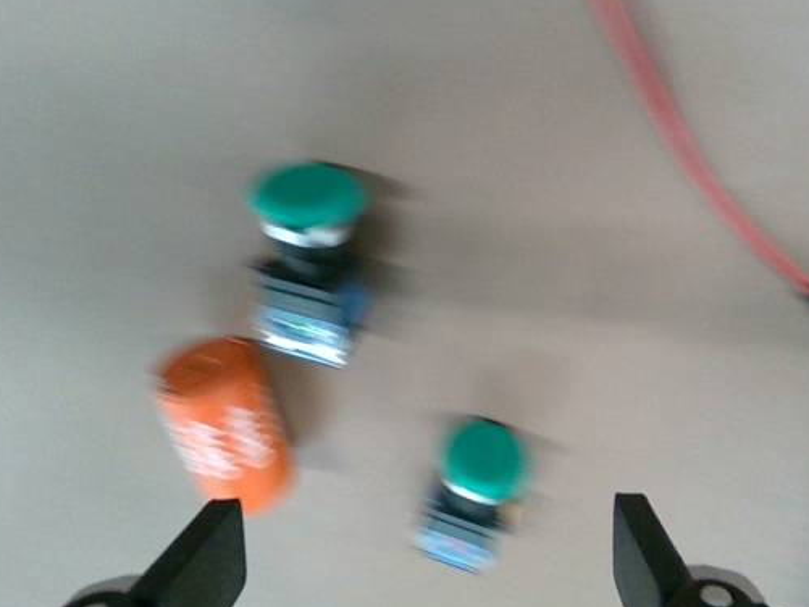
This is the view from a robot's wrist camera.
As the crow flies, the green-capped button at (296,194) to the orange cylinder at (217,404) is 11.4 centimetres.
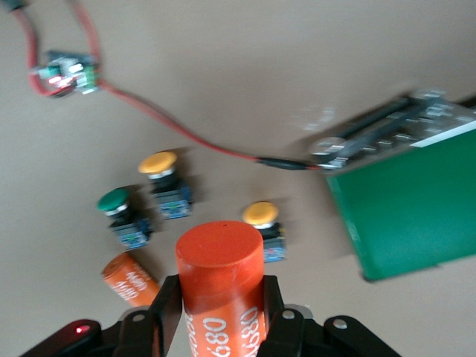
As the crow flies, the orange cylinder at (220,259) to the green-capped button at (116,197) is 26.4 centimetres.
